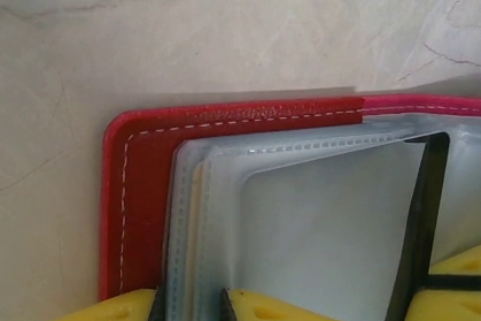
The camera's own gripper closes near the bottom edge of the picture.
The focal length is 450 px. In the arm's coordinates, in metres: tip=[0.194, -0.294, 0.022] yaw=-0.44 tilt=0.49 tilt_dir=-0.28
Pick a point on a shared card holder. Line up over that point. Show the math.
Shared card holder: at (136, 209)
Where the gripper would land: (192, 312)
Gap right in the picture: about -0.010 m
Gap up in the picture: about 0.025 m
Picture right, in the arm's axes = (cos(yaw), sin(yaw)) = (cos(-0.44), sin(-0.44)) = (0.905, -0.426)
Picture up, in the arm's axes = (-sin(yaw), cos(yaw)) = (0.426, 0.905)
Move = gap right * picture right + gap up * picture up = -0.010 * (0.905, -0.426) + 0.025 * (0.426, 0.905) = (0.002, 0.027) m
Goal = tip + move = (0.194, -0.294) + (0.002, 0.027) = (0.196, -0.267) m
Distance to move = sqrt(0.002^2 + 0.027^2) = 0.027 m
Lined up before the move (within 0.02 m)? 0.027 >= 0.02, so no
